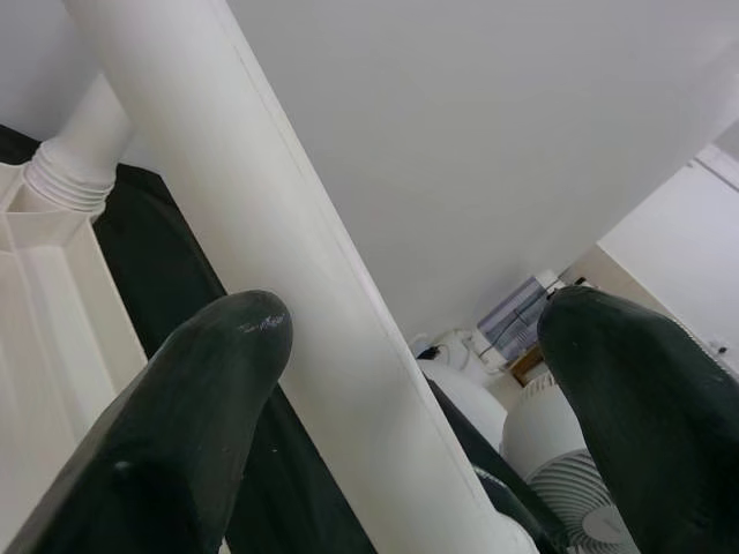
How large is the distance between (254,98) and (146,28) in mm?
28

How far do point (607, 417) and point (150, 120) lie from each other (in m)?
0.113

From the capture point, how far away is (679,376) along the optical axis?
2.52 inches

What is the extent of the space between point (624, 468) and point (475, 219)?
2.682 ft

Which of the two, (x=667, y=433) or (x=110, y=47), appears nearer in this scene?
(x=667, y=433)

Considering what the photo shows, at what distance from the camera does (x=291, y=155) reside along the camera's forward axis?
0.106 meters

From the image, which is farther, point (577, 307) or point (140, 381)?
point (577, 307)

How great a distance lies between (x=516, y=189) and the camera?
87.1cm

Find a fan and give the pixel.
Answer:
(566, 486)

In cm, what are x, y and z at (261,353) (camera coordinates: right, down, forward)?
(-1.9, 1.4, 8.1)

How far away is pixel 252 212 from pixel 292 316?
0.024 m

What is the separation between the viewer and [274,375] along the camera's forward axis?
0.288 feet

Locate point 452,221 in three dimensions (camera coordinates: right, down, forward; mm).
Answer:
(137, -94, 839)

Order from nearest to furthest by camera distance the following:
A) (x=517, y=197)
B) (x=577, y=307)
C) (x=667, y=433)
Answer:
(x=667, y=433) → (x=577, y=307) → (x=517, y=197)

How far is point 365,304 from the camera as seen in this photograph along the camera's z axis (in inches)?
4.09

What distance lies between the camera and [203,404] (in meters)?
0.065

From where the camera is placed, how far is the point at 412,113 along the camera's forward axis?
0.592 metres

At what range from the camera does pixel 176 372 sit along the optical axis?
0.212ft
